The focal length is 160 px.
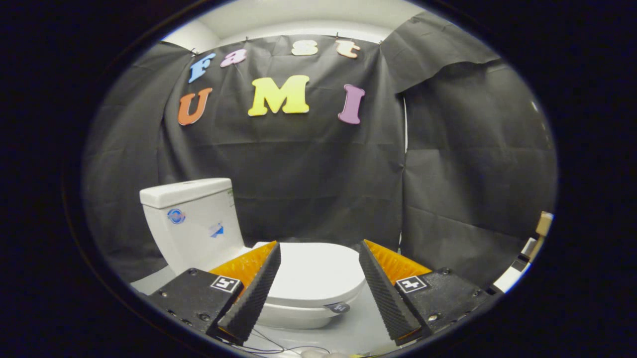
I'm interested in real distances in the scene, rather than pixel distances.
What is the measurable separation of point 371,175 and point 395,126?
40.7 cm

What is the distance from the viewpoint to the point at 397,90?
79.8 cm

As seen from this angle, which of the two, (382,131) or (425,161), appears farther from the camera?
(382,131)

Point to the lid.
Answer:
[316, 271]

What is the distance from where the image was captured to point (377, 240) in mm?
1063

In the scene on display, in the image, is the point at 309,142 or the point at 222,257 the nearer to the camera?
the point at 222,257

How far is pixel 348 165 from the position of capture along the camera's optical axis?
3.360 ft

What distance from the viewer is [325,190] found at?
1.054 metres

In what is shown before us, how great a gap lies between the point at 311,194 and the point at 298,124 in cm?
52.1

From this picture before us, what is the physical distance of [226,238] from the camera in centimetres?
48.0

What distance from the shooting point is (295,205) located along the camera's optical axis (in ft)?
3.467

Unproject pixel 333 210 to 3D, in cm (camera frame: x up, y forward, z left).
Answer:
(-23.0, 109.2, -7.4)

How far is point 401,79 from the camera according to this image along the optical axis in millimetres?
735

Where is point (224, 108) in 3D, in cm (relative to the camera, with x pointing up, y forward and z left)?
(57.0, 82.5, 66.9)

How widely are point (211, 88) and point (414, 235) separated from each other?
5.974 ft

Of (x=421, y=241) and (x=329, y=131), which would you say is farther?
(x=329, y=131)

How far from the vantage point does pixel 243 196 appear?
1.004 meters

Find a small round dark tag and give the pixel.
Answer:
(340, 307)

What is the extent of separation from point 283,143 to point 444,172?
92.2cm
